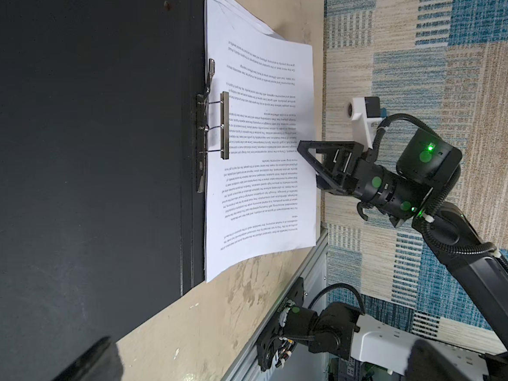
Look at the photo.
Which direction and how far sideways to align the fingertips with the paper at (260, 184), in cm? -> 1.3 centimetres to the left
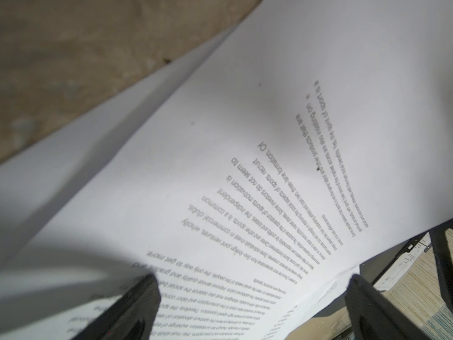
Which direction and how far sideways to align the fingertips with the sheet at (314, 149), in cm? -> 2.6 centimetres to the right
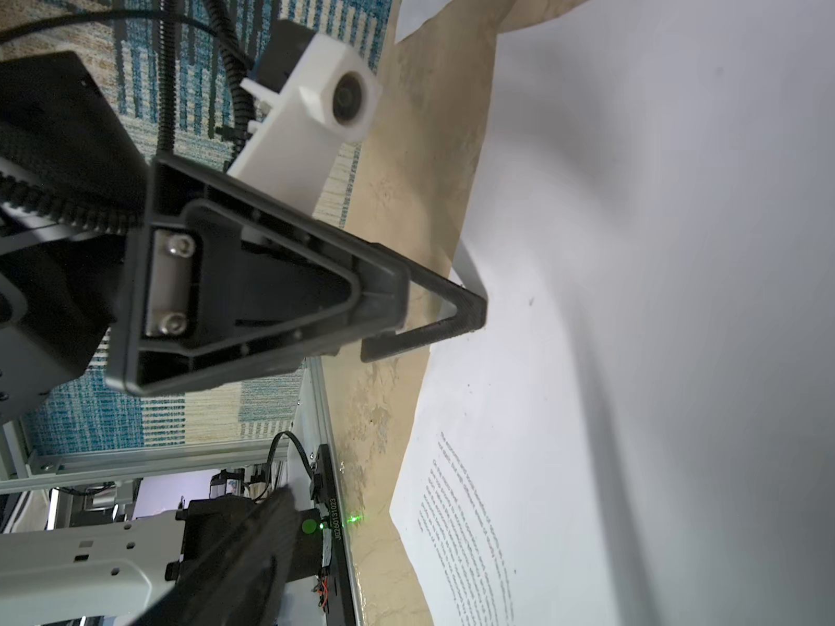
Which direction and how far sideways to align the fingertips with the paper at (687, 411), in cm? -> 7.0 centimetres to the right
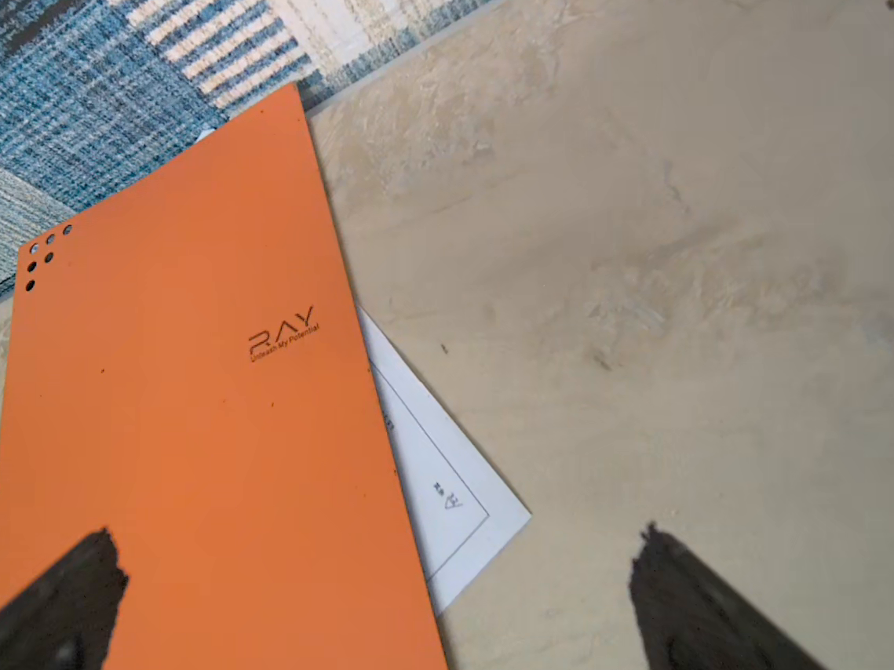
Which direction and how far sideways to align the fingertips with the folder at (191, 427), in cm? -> 9.7 centimetres to the left
